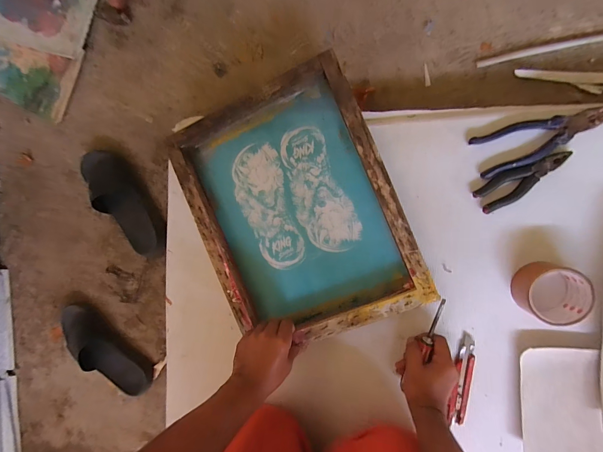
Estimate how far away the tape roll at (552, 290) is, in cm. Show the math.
Opposite edges: (510, 292), (594, 292)
Actual size ≈ 13.2 cm
Size in the image = 594 - 510 = 84 px
Focal length ≈ 290 px
Distance = focal length · actual size / size in the image = 290 · 13.2 / 84 = 45.6 cm
